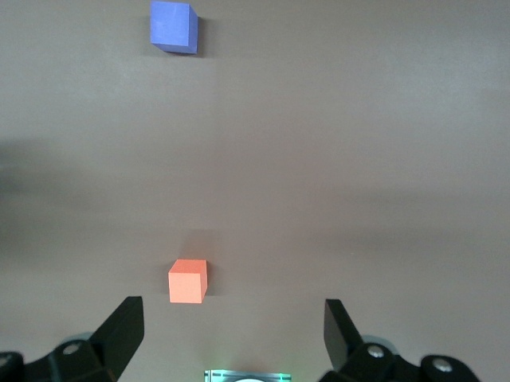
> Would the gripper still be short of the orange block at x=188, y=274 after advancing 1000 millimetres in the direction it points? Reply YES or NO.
NO
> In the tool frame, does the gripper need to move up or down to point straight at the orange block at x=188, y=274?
It's down.
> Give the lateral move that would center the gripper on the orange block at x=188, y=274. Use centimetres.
About 11.2 centimetres left.
